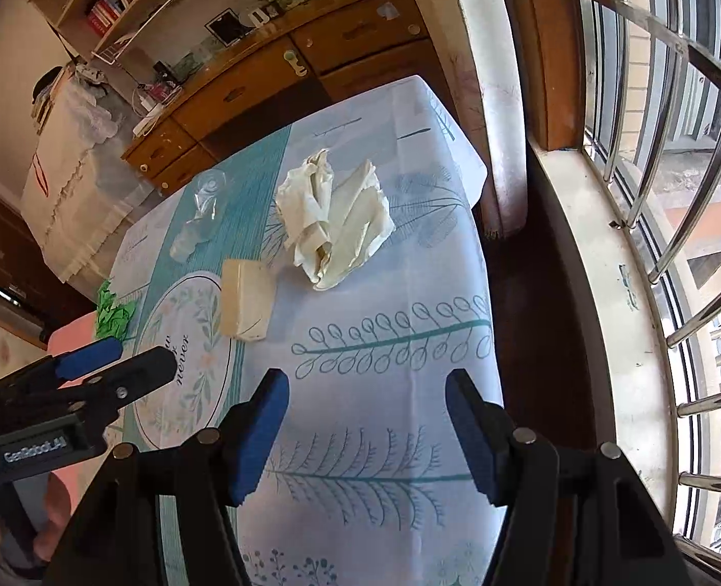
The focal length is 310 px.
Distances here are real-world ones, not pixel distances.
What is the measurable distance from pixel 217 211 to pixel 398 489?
0.307 m

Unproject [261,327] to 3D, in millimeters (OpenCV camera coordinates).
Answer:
(-76, 27, 235)

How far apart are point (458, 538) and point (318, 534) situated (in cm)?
8.8

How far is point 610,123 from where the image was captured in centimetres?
42.8

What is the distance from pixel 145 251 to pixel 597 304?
77.5 centimetres

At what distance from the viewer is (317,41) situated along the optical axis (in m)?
0.616

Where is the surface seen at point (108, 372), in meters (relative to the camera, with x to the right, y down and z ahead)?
(-0.111, 0.035, 0.102)

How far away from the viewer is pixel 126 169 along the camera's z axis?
101.0cm

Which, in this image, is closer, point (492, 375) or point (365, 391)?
point (492, 375)

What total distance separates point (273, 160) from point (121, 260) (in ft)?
1.377

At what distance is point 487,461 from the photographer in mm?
71

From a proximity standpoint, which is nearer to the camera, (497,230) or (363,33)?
(363,33)

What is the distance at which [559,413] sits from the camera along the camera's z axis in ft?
2.028

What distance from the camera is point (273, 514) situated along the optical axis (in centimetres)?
17.4

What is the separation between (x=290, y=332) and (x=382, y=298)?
0.074 metres

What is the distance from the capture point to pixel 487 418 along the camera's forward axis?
0.275 ft

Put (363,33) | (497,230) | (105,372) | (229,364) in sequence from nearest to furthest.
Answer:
(105,372) < (229,364) < (363,33) < (497,230)

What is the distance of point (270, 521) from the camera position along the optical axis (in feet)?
0.563

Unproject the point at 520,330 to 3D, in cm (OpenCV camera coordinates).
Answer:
(42.3, 10.1, 75.5)

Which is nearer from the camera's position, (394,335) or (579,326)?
(394,335)

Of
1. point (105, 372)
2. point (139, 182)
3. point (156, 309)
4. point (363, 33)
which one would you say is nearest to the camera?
point (105, 372)

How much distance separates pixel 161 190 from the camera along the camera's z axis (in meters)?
1.106

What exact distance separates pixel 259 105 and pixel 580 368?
1164 millimetres
